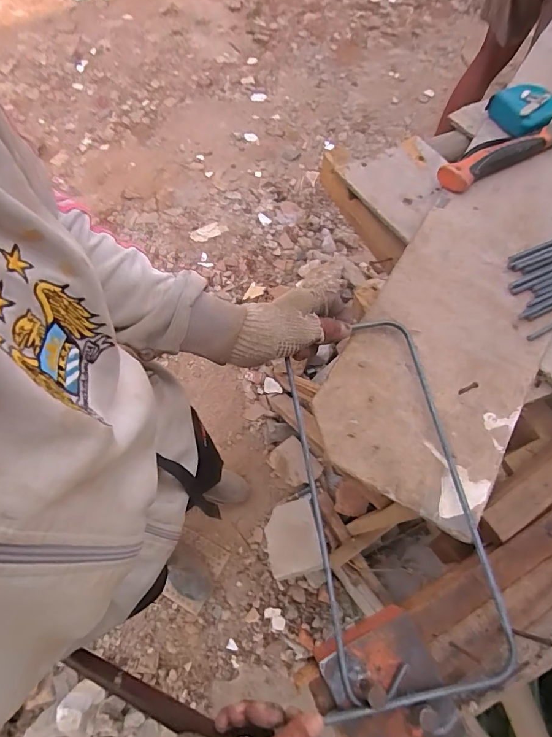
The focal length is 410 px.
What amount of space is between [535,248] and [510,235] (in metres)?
0.036

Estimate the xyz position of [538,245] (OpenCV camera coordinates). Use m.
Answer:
(0.338, -0.157, 0.520)

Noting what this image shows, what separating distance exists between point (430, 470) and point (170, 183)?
187.9 centimetres

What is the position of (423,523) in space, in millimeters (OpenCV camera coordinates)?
(487, 511, 1309)

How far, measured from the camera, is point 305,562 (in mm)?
1203

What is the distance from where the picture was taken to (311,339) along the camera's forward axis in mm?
420

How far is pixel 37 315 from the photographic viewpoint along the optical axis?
185 millimetres

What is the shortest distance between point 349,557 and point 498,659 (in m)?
0.876

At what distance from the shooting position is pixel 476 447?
41.9cm

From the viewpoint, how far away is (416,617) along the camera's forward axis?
352mm

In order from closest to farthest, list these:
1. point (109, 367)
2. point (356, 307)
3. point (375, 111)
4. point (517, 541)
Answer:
point (109, 367) → point (517, 541) → point (356, 307) → point (375, 111)

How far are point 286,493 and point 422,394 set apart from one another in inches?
37.74

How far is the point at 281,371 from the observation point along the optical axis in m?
1.426

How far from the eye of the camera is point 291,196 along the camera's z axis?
185.2 centimetres

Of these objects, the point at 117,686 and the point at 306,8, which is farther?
the point at 306,8

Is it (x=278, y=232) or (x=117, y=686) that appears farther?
(x=278, y=232)

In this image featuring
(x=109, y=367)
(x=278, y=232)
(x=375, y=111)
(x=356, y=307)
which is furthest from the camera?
(x=375, y=111)

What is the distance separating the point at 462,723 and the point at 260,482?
3.542 feet

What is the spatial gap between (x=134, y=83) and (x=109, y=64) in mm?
173

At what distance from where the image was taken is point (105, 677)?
0.411 metres

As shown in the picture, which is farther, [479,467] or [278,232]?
[278,232]

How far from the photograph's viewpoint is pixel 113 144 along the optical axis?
198.4cm

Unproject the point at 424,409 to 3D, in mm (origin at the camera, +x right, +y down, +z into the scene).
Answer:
(161, 45, 437)
